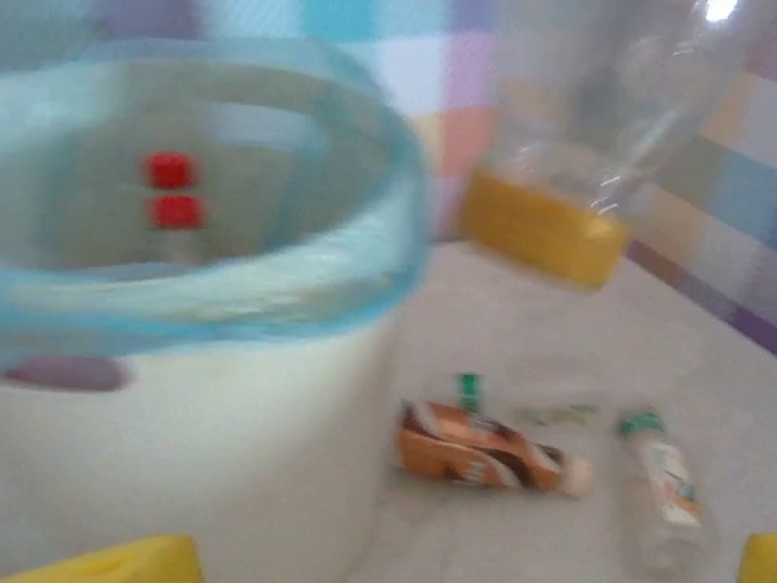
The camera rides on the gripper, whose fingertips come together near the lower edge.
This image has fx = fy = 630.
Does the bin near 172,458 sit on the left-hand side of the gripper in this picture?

Yes.

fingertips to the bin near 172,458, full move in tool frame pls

132 mm to the left, then 101 mm down, then 158 mm forward.

